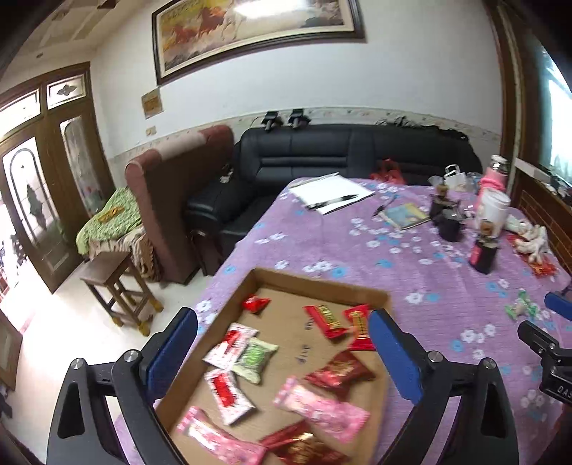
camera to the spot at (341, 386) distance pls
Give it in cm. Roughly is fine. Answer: 18 cm
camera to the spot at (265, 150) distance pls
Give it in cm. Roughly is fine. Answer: 144 cm
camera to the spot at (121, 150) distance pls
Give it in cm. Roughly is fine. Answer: 209 cm
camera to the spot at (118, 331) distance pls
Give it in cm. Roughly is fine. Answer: 111 cm
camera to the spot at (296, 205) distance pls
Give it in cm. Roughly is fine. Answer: 55 cm
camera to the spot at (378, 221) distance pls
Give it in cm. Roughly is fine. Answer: 46 cm
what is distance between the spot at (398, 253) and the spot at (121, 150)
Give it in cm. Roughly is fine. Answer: 316 cm
